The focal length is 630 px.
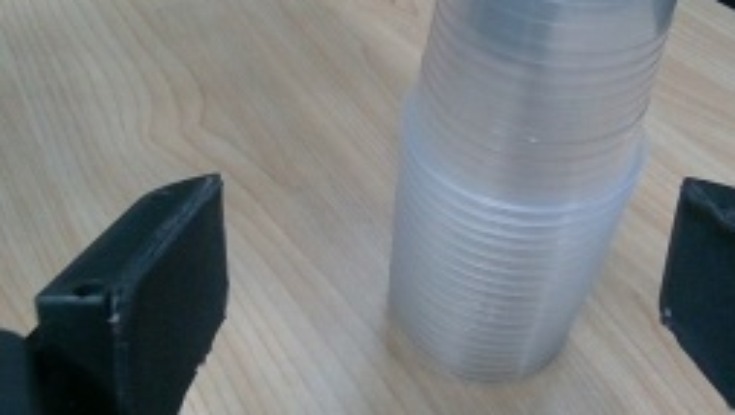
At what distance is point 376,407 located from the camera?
22.0 cm

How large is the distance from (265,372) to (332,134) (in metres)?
0.133

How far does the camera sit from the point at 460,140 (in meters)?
0.161

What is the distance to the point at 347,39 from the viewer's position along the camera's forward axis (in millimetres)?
382

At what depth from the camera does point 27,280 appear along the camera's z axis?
25.2 centimetres

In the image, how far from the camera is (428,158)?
6.83 inches

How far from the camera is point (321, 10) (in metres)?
0.405

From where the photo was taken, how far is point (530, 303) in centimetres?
19.1

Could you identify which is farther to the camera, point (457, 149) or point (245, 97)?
point (245, 97)

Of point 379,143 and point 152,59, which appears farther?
point 152,59

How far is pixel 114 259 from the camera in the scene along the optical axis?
0.074m

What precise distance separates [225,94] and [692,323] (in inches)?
11.36

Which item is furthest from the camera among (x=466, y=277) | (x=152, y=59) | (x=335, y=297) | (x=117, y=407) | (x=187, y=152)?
(x=152, y=59)

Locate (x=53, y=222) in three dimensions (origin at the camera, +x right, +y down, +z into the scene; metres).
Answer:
(-0.134, 0.006, 0.274)

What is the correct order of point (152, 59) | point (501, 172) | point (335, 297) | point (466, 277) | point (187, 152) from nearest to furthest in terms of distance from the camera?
1. point (501, 172)
2. point (466, 277)
3. point (335, 297)
4. point (187, 152)
5. point (152, 59)

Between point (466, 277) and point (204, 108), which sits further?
point (204, 108)

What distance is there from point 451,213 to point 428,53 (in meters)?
0.044

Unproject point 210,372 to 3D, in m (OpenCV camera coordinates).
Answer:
(-0.055, 0.058, 0.227)

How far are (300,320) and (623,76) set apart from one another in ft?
0.492

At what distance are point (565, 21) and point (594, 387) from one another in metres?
0.146

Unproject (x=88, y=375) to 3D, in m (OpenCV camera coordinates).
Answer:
(-0.030, 0.018, 0.068)

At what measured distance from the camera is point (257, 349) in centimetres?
23.4

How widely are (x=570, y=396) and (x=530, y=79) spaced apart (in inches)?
5.18
